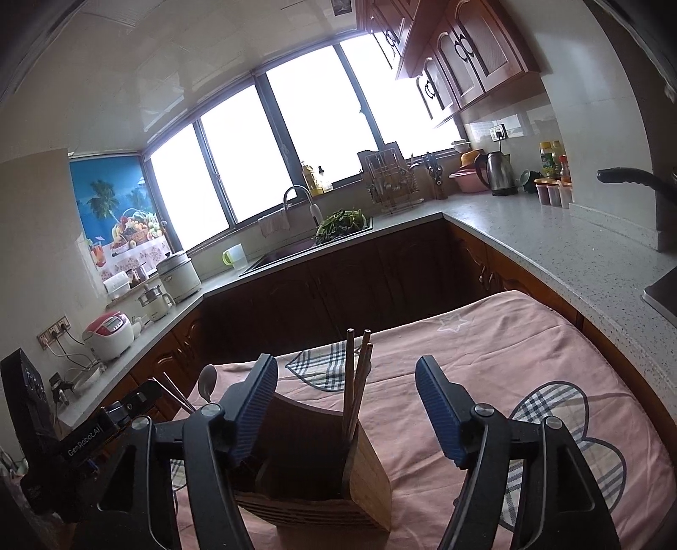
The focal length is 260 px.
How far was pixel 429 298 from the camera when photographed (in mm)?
1292

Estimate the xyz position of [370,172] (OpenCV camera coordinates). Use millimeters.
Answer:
(153, -693, 1420)

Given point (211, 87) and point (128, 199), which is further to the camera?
point (128, 199)

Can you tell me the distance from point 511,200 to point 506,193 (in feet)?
0.470

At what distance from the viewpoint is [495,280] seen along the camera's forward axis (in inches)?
28.07

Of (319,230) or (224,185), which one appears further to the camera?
(224,185)

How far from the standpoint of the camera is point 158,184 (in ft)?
6.177

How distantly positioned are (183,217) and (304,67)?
1670mm

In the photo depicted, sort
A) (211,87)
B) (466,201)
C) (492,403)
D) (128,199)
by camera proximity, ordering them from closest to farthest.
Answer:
1. (492,403)
2. (466,201)
3. (211,87)
4. (128,199)

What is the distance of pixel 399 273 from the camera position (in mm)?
1264

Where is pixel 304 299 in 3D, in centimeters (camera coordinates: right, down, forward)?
(-20.8, 4.8, 136.7)

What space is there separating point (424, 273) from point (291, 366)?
0.911 metres

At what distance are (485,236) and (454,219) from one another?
30.7 cm

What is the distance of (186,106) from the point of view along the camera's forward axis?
150.1 centimetres

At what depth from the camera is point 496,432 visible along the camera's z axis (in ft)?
0.205

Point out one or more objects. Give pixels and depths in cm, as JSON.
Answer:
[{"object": "spoon", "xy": [207, 380], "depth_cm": 22.4}, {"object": "holder", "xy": [321, 470], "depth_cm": 17.7}]

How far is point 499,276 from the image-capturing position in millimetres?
677

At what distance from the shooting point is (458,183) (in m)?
1.402
